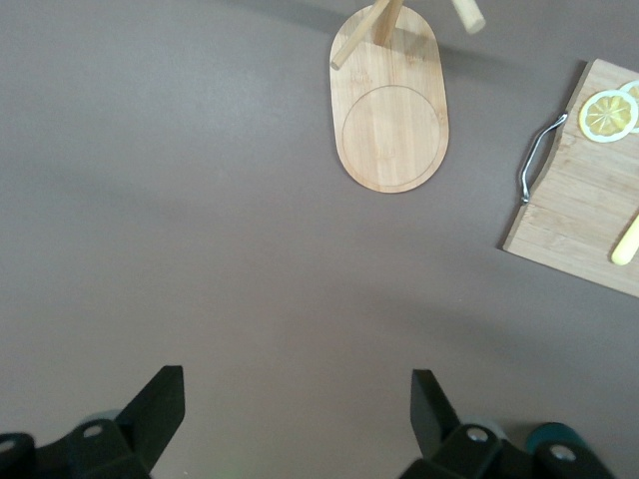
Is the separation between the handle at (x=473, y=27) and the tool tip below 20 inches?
yes
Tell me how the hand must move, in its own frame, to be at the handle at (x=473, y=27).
right: 3.6 inches / up: 6.9 inches / forward: 2.3 inches
